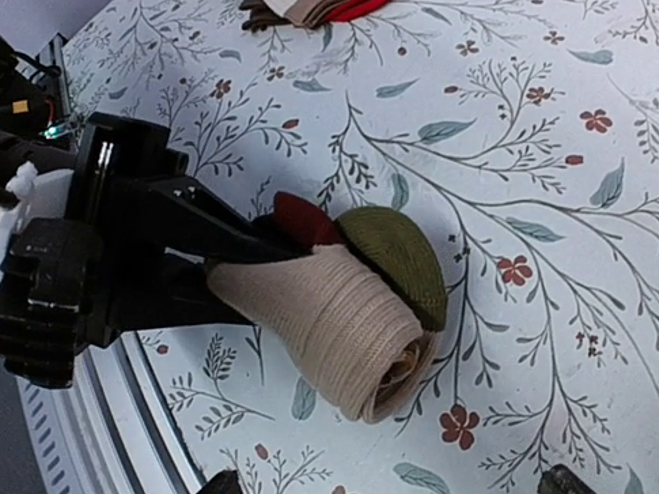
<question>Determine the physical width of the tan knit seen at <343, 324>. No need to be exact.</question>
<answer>about 4 cm</answer>
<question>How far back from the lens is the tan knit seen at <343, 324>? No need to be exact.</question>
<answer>about 16 cm</answer>
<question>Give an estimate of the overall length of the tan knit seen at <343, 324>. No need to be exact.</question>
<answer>about 8 cm</answer>
